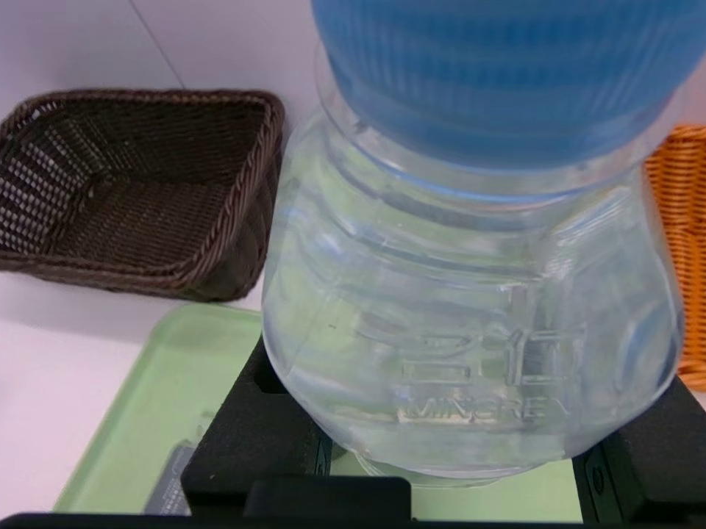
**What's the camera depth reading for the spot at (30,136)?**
The spot at (30,136) is at a depth of 51.6cm.

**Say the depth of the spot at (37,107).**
The camera sees the spot at (37,107) at a depth of 51.0cm.

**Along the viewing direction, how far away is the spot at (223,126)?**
Looking through the camera, the spot at (223,126) is about 45.5cm away.

